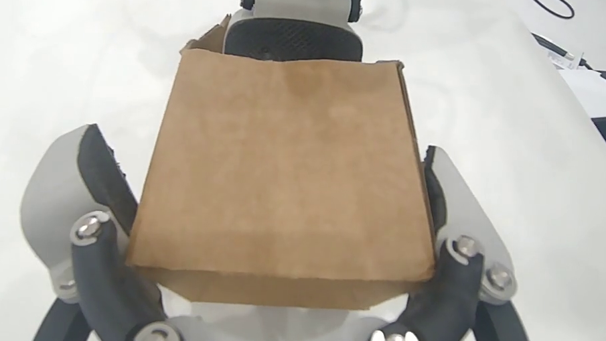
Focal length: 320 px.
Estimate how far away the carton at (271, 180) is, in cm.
9.3
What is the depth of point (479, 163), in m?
0.194
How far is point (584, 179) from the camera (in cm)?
19.2
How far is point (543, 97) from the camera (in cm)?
22.8
